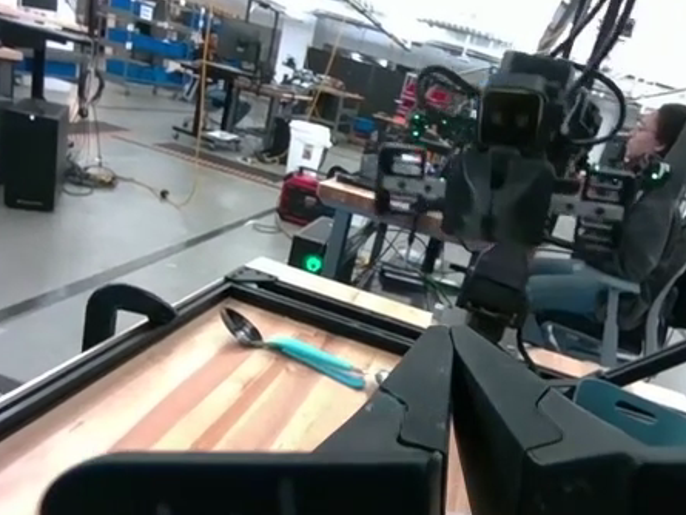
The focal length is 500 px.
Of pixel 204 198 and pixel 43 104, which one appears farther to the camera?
pixel 204 198

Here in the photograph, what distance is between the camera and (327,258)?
1.966 m

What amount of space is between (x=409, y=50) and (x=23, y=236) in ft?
12.019

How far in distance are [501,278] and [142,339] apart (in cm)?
42.7

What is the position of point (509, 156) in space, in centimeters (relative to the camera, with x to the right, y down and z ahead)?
(11.7, -7.1, 34.0)

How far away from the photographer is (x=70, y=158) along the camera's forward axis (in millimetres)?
4039

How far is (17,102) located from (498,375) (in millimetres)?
3954

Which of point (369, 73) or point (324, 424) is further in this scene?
point (369, 73)

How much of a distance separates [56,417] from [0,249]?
266.5cm

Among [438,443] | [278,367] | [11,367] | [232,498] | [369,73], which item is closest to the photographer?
[232,498]

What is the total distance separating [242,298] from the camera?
0.740 m

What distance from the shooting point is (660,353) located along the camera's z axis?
1.941ft

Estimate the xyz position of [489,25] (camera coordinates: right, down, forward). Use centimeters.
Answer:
(139.9, -221.6, 462.9)

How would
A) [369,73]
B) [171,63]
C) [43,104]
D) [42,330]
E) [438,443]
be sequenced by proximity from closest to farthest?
1. [438,443]
2. [42,330]
3. [43,104]
4. [369,73]
5. [171,63]

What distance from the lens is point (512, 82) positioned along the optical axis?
339mm

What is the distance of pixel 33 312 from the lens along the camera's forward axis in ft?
7.289

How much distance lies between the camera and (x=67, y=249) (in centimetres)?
285.2

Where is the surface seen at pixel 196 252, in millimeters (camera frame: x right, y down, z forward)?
(-884, -33, 3197)

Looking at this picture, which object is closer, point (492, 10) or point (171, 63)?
point (492, 10)

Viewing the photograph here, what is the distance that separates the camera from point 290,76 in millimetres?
5250

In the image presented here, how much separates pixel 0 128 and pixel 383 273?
2.367 metres

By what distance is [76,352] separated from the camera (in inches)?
79.13
